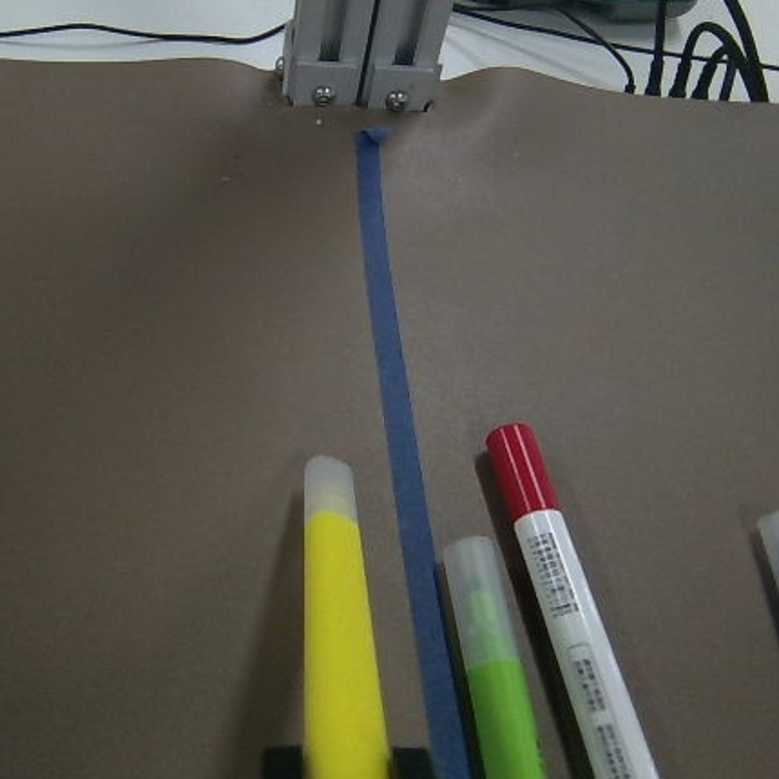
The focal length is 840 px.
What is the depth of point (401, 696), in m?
0.230
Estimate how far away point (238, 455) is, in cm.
27.1
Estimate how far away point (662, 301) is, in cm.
33.0
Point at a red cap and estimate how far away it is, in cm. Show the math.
Pixel: (511, 444)
Opposite edges: (505, 426), (533, 511)
Size in the image = √((533 - 505)² + (511 - 426)²) = 89 px
Real size ≈ 2.9 cm
Distance from the camera = focal length · real size / size in the image = 840 · 2.9 / 89 = 27.4 cm
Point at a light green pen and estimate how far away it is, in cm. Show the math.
Pixel: (499, 692)
Opposite edges: (464, 666), (518, 655)
Size in the image = √((518 - 464)² + (666 - 655)²) = 55 px
Real size ≈ 1.5 cm
Distance from the camera = focal length · real size / size in the image = 840 · 1.5 / 55 = 22.9 cm
